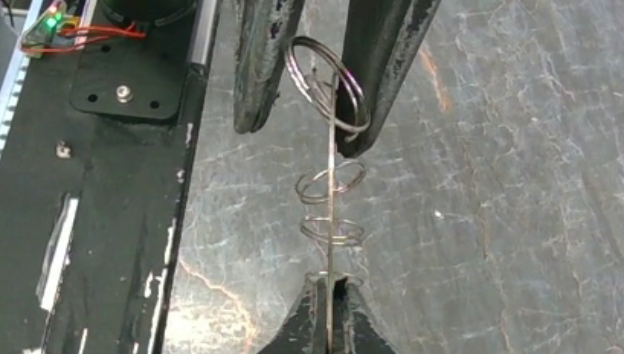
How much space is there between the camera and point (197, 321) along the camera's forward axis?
1.251 ft

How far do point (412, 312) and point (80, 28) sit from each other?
0.961ft

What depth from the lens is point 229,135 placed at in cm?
44.1

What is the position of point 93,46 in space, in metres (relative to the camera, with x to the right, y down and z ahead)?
(-0.146, -0.087, 0.454)

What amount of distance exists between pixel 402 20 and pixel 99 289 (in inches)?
12.00

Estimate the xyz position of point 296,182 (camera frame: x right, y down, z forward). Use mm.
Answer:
(-9, 4, 423)

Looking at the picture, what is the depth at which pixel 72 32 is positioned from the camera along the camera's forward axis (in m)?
0.460

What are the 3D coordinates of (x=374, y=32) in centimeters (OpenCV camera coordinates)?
(1.3, -2.9, 13.7)

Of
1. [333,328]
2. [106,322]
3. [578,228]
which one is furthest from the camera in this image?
[578,228]

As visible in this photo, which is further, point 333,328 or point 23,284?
point 23,284

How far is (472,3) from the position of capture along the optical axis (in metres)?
0.508

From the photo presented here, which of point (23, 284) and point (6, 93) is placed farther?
point (6, 93)

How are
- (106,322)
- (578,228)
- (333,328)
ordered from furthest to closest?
(578,228)
(106,322)
(333,328)

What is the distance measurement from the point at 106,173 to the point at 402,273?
195 mm

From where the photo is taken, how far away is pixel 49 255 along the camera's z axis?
39.0cm

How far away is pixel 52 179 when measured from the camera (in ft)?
1.355

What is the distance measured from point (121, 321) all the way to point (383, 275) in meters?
0.157

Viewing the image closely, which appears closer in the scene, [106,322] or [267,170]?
[106,322]

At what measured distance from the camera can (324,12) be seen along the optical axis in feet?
1.619

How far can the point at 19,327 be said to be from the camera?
1.214 ft

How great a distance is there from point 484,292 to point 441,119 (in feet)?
0.412

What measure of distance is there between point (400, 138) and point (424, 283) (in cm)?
10.3

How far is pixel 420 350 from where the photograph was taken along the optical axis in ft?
1.251
